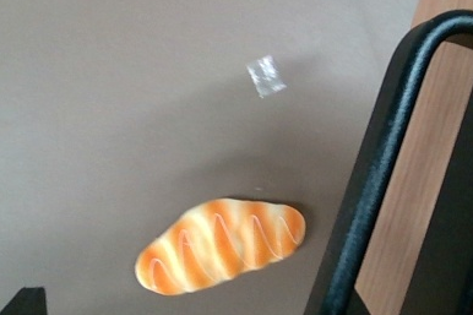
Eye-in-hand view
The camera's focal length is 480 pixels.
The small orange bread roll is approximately 6.0 centimeters in width.
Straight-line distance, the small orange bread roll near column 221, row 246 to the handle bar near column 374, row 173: 25.7 centimeters.
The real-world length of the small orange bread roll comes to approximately 13.5 centimeters.
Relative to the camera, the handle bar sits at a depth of 11.6 centimeters.
